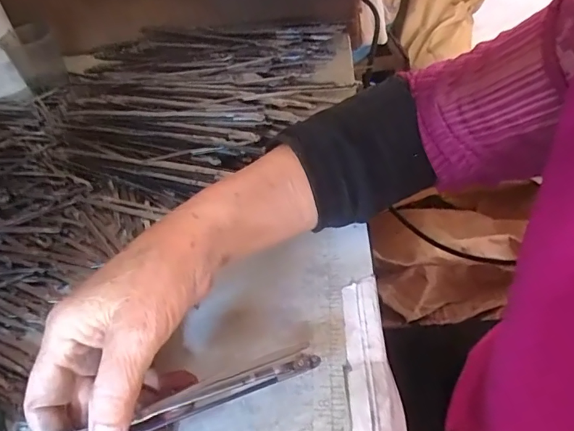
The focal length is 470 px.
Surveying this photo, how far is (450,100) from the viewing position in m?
0.303

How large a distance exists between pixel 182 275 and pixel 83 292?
48 mm

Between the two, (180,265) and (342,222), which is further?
(342,222)

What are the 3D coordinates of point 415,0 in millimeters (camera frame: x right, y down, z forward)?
(443, -747, 1621)

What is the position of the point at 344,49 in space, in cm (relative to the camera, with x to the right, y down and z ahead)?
(6.6, -19.1, 53.8)

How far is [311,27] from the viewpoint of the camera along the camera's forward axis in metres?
0.530

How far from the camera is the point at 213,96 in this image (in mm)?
433

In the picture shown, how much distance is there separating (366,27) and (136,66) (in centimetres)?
34.7

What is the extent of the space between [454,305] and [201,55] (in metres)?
0.428

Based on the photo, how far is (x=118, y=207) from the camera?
0.370 m

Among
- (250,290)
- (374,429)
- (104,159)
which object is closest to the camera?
(374,429)

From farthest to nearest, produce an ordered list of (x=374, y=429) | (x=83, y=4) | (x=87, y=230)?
(x=83, y=4)
(x=87, y=230)
(x=374, y=429)

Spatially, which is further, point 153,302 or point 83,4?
point 83,4

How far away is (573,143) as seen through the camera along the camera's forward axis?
0.239 m

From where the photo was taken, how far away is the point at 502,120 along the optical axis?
27.9 cm

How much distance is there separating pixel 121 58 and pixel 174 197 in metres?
0.247

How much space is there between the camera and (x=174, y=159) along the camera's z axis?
382 millimetres

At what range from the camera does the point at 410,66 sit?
1.661 meters

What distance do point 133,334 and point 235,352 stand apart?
8.6 centimetres

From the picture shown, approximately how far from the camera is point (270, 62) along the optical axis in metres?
0.477

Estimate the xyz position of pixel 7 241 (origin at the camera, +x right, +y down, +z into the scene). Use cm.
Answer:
(-21.5, 2.0, 35.3)

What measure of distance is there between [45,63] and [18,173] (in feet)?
0.667

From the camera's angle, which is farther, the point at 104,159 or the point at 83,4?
the point at 83,4
